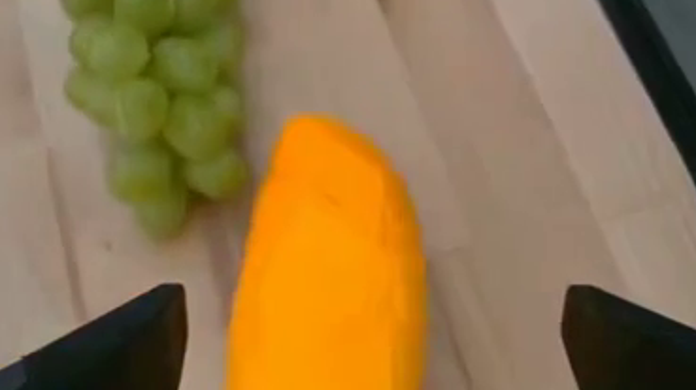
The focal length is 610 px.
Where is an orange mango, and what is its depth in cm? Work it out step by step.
Pixel: (331, 343)
Opposite edges: (233, 305), (426, 327)
Apparent size = √((426 - 233)² + (327 - 305)²) = 194 px
Physical size ≈ 5.4 cm
Distance = focal length · physical size / apparent size = 610 · 5.4 / 194 = 17.0 cm
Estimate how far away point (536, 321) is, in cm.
21.0
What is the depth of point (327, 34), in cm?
24.6
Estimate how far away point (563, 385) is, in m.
0.203
